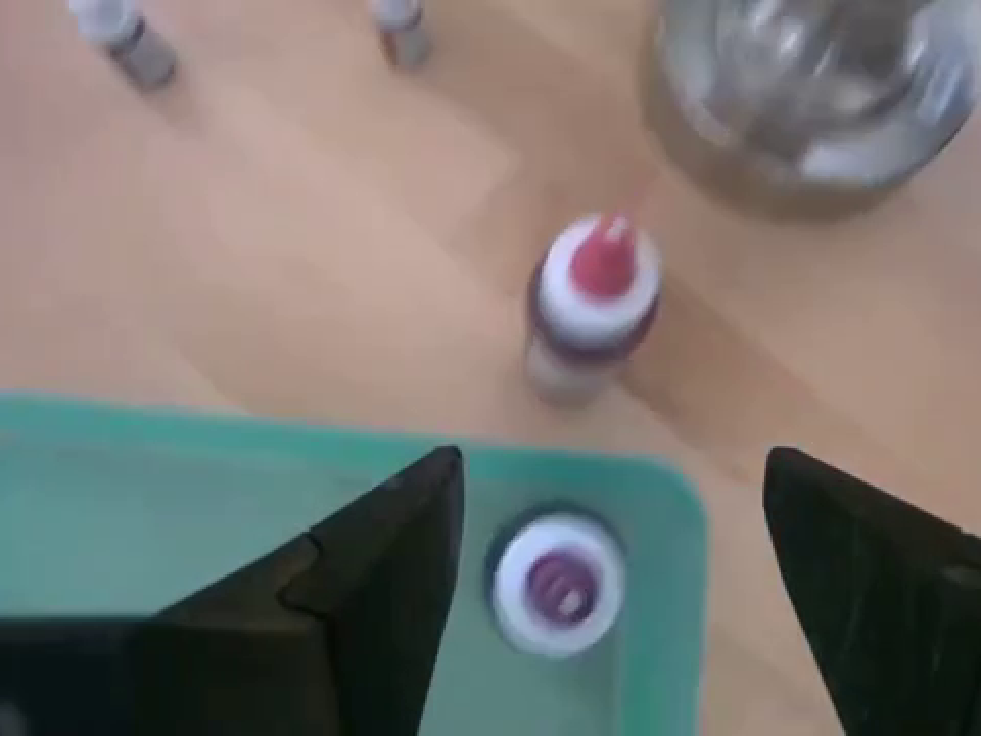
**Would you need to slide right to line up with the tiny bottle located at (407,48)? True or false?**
false

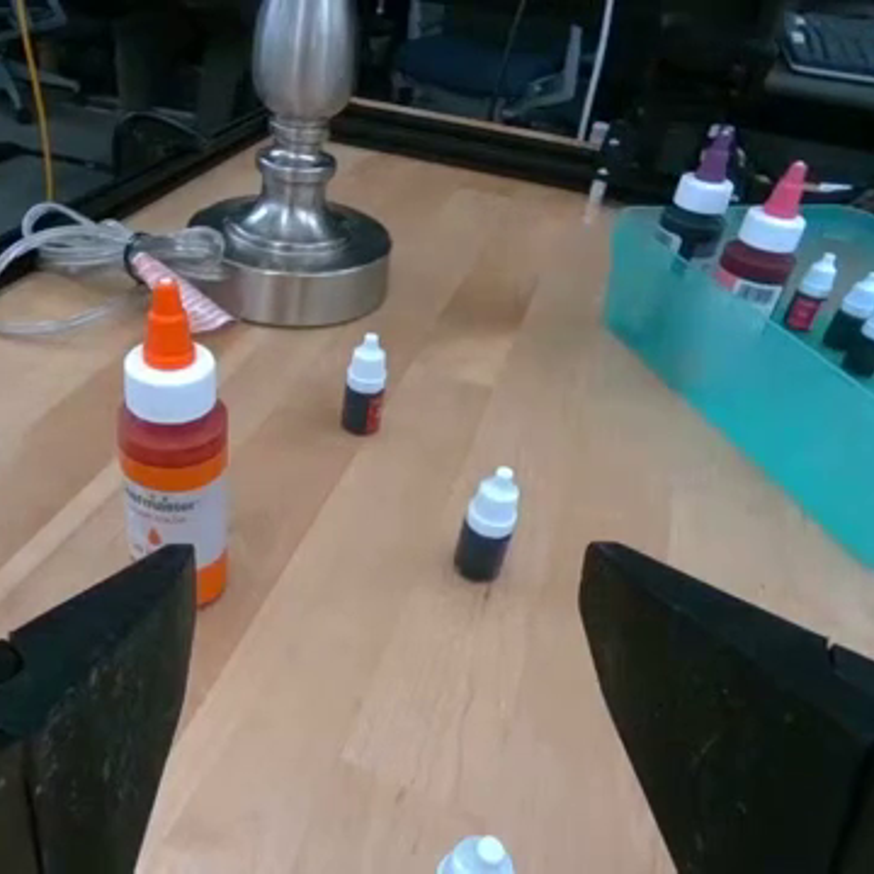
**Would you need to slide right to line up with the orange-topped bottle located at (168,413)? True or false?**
false

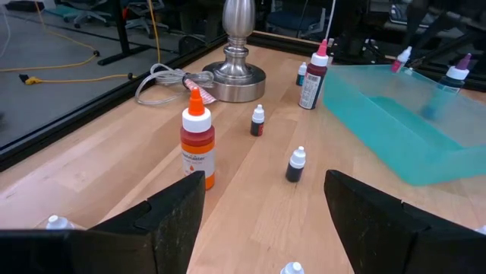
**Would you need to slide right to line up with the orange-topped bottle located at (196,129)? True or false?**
false

